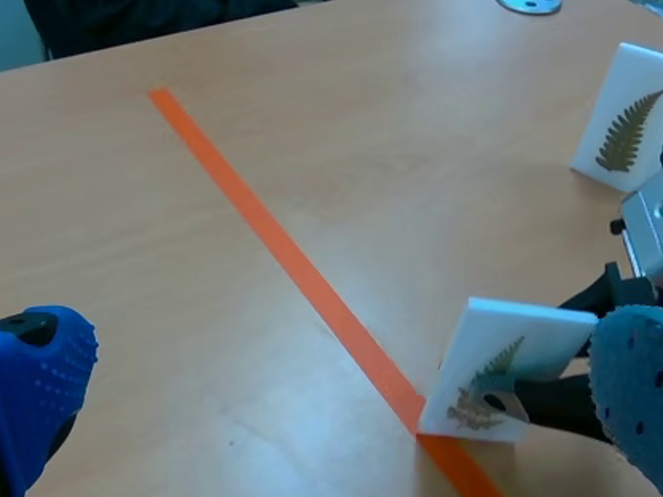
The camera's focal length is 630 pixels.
Quick check: how far is the card @ (506,368) from pixel (61,451), in centimeters? 23 cm.
how far is pixel (123,211) from pixel (381,379) in real life
Give it in centimeters. 23 cm.
Does the gap between the lens and pixel (123,211) exceed 71 cm? Answer yes or no. No.
In three-dimensional space, how far apart are pixel (273,172) and pixel (247,75), in centimeters? 14 cm.
does pixel (381,379) sit closer to the lens than the card @ (506,368) does
Answer yes or no. No.
What is the distance between the camera and pixel (112,362), in centimeters? 36 cm.
I'd like to know the distance between pixel (531,252) and pixel (112,362). Give it in centimeters. 30 cm.
